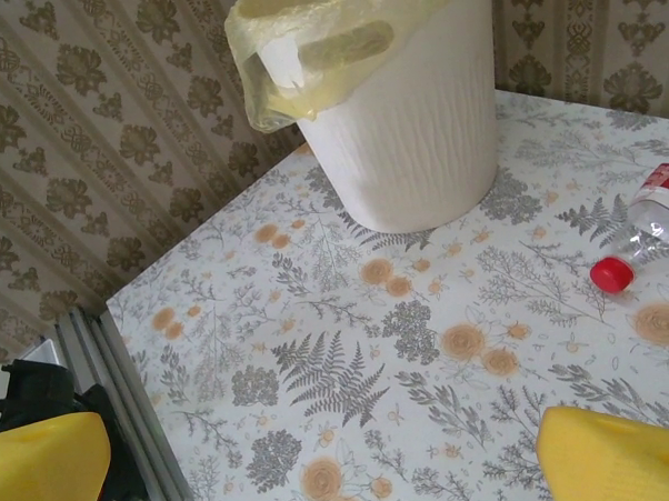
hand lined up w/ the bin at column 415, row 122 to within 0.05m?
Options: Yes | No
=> No
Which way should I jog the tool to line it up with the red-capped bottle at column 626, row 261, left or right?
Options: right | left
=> right
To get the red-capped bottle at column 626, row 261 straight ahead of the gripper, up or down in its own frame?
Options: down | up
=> down
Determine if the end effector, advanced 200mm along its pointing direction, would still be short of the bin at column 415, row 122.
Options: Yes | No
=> Yes
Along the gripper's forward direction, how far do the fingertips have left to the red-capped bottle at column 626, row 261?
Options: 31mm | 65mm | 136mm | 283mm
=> 283mm
